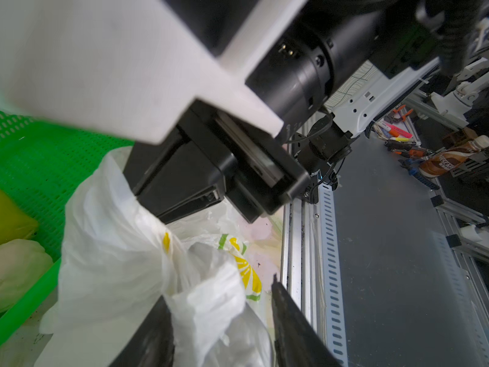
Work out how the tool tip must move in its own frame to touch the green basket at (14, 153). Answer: The gripper should go 13.2 inches to the left, 1.0 inches down and 9.7 inches forward.
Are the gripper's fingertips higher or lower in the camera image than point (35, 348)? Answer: The gripper's fingertips are higher in the camera image.
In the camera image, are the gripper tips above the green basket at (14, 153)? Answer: No.
